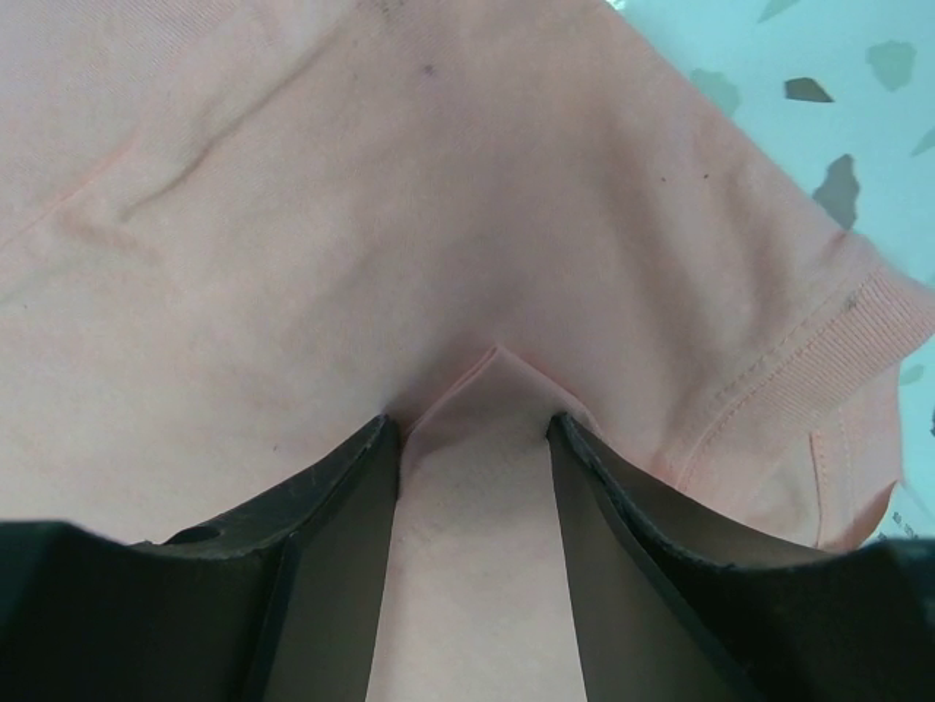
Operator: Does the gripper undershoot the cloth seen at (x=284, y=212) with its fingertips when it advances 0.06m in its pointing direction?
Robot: no
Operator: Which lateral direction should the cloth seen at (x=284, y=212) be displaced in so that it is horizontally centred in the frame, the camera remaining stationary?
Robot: right
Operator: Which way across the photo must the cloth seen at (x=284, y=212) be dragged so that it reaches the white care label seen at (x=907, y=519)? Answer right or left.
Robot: right
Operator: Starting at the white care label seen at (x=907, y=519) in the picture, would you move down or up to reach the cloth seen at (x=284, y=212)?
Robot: up
